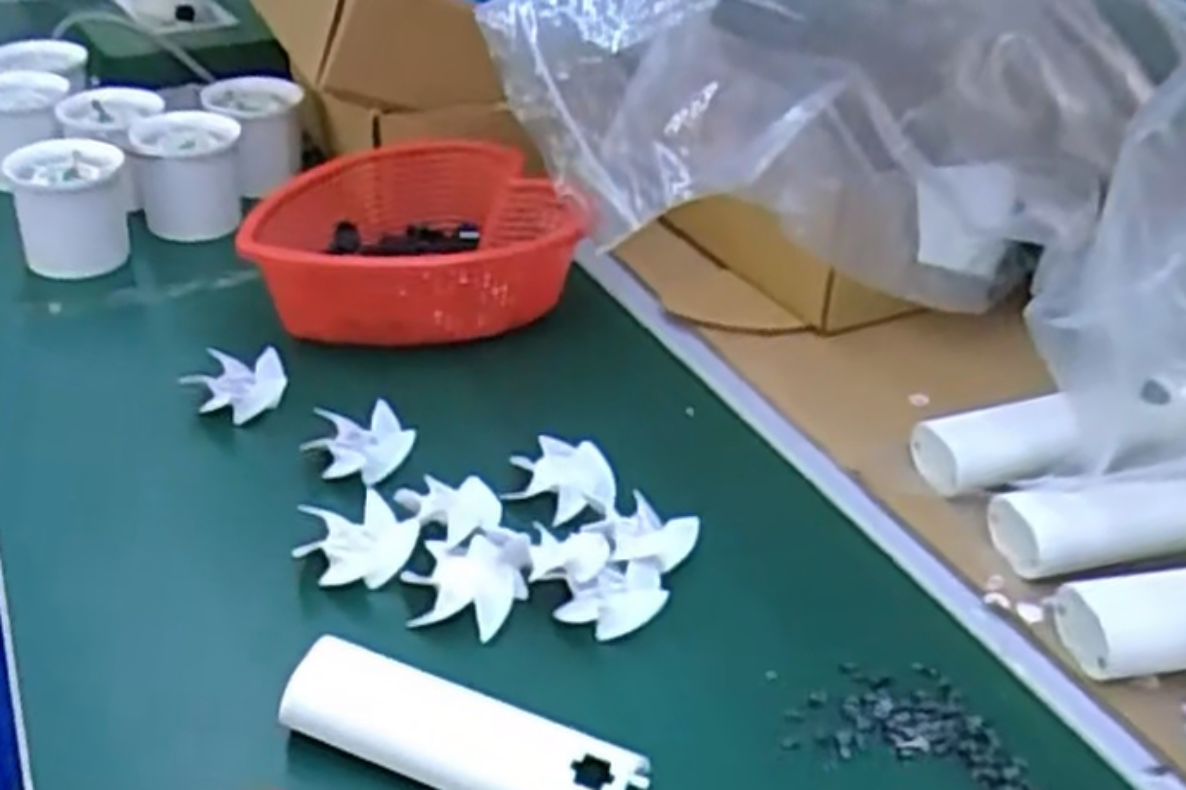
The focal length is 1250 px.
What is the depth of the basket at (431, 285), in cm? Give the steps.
Endpoints: (238, 255), (584, 221)
Actual size ≈ 16.4 cm
Size in pixels = √((584 - 238)² + (255 - 221)²) = 348 px
Depth = focal length × actual size / size in pixels = 1250 × 16.4 / 348 = 58.9 cm
